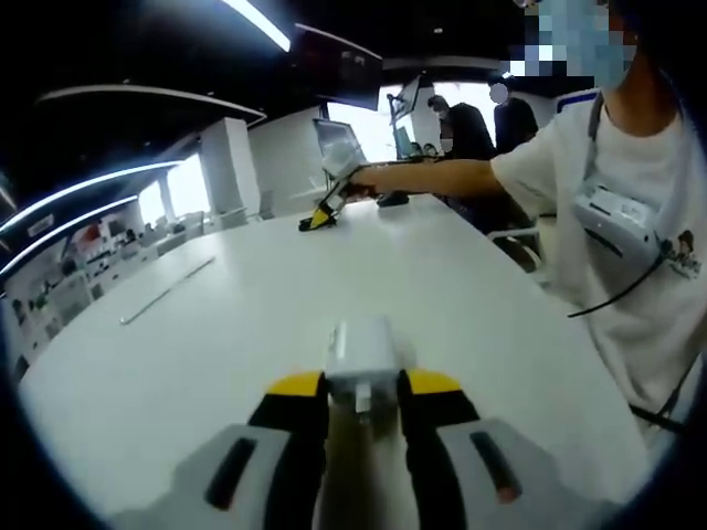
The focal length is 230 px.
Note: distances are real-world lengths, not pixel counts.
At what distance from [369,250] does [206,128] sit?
493.0cm

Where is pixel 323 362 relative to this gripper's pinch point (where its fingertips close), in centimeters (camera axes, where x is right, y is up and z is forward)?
(-2.3, -1.9, 2.8)

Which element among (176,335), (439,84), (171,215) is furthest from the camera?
(171,215)

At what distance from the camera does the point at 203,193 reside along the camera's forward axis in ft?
15.457

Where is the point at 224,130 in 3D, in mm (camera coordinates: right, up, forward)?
(-2477, 2465, 3259)

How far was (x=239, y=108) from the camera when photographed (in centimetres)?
318.0

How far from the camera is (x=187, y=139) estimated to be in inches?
140.10

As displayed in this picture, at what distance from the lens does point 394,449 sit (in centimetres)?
8.5

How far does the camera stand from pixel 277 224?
2.354 feet

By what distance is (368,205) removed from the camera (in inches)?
27.93

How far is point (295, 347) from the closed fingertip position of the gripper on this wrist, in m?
0.068

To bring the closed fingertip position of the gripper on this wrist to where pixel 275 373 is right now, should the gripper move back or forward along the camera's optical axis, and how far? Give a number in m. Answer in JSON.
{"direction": "forward", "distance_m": 0.022}

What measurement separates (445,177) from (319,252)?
31.3 cm

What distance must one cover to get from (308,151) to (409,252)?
499.9 cm

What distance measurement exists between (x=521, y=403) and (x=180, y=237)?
2.884 m

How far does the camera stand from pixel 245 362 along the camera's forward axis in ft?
0.523

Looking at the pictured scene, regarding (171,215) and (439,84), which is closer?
(439,84)

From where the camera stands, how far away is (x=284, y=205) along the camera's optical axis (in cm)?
502.4

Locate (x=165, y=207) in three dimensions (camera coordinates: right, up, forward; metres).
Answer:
(-5.651, 1.667, 4.888)

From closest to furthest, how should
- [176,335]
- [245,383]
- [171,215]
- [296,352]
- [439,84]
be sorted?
[245,383] < [296,352] < [176,335] < [439,84] < [171,215]

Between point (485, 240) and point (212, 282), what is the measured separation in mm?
441

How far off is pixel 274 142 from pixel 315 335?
5510 mm

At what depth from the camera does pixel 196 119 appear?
2.938m

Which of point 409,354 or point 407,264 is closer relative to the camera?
point 409,354

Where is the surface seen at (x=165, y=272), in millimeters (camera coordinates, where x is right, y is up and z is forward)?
(-564, -23, 504)

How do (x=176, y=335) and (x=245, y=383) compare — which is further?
(x=176, y=335)

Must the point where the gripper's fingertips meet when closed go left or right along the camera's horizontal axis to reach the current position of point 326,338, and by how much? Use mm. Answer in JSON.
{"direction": "left", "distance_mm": 23}
